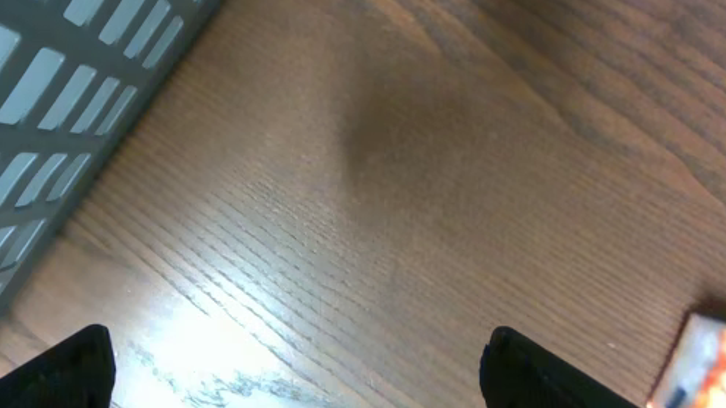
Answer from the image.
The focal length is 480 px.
To get my fingers lined up with the grey basket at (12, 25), which way and how far do I move sideways? [centimeters] Use signs: + is right.
-7.0
Suppose you drive the end effector forward by 3.4 cm. Would you still come up short of the grey basket? Yes or no?
Yes
Does pointing the jaws straight at the grey basket require an upward or a downward shift in the gripper camera image?
up
